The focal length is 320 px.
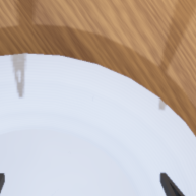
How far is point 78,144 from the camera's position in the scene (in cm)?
23.4

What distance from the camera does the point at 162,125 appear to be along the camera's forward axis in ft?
0.72

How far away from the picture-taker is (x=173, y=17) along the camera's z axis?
216mm

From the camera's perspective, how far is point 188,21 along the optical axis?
217mm

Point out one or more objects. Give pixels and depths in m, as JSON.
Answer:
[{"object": "plate", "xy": [50, 154], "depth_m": 0.236}]

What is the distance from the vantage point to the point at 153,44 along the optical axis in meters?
0.22

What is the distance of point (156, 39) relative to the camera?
0.22 m
